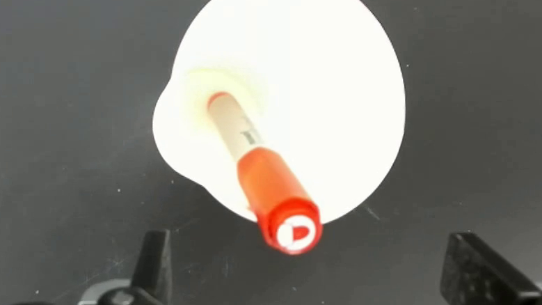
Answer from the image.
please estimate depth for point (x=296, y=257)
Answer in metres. 0.303 m
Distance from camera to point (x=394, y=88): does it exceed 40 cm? no
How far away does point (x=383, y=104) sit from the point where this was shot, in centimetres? 19.5 cm
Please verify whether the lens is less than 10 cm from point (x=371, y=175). no
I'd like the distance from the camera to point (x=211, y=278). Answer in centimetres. 28.0 cm
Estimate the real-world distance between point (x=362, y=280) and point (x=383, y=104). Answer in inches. 6.3 in
